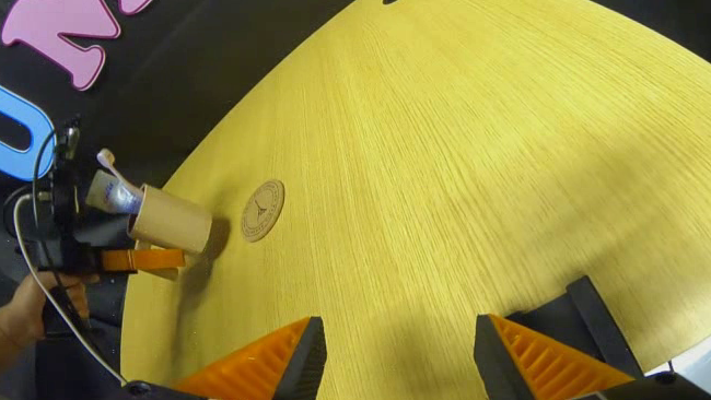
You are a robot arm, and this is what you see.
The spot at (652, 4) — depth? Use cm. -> 32.6 cm
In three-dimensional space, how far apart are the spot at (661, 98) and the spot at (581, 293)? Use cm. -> 14.7 cm
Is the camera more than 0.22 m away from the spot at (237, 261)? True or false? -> True
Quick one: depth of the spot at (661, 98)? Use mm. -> 147 mm
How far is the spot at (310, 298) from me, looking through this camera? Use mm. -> 302 mm
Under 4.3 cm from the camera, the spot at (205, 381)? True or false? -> False
